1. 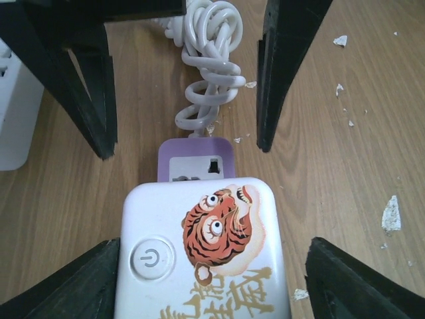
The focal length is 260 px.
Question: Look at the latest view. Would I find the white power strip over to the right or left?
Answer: Left.

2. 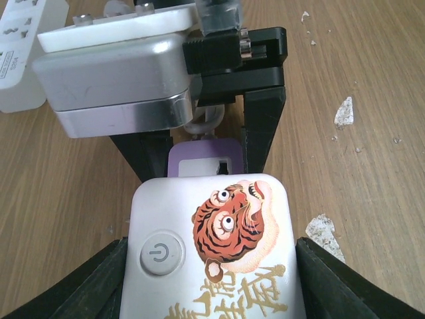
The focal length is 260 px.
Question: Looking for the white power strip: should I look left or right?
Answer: Left.

